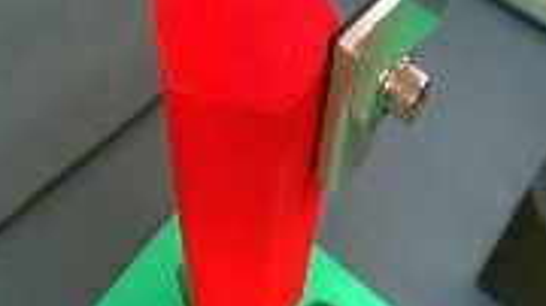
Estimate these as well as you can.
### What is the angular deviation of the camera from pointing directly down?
45°.

